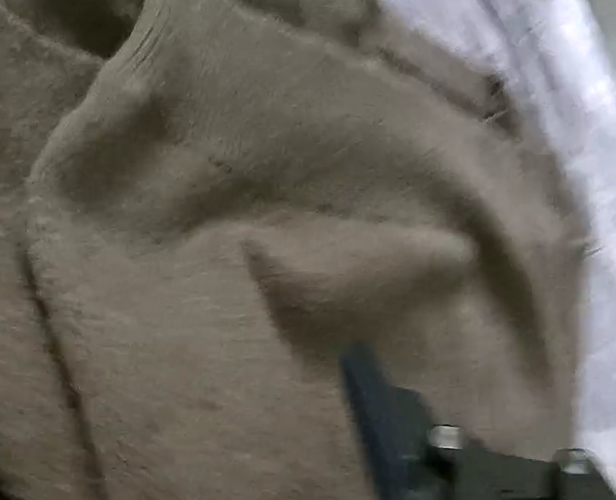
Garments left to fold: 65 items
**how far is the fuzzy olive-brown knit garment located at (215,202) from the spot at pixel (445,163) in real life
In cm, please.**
12.5 cm.

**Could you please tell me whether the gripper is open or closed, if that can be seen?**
It can't be determined, because only part of the gripper is in view.

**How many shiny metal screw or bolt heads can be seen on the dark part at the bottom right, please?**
There are two shiny metal heads visible.

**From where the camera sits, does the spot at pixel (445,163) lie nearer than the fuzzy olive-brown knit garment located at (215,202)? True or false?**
False.

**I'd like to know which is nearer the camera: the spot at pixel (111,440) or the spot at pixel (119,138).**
The spot at pixel (111,440).

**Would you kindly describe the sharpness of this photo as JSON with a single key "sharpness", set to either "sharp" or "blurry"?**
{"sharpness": "blurry"}

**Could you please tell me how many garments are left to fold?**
There are 65 items left to fold.

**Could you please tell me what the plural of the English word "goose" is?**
The plural of "goose" is "geese".

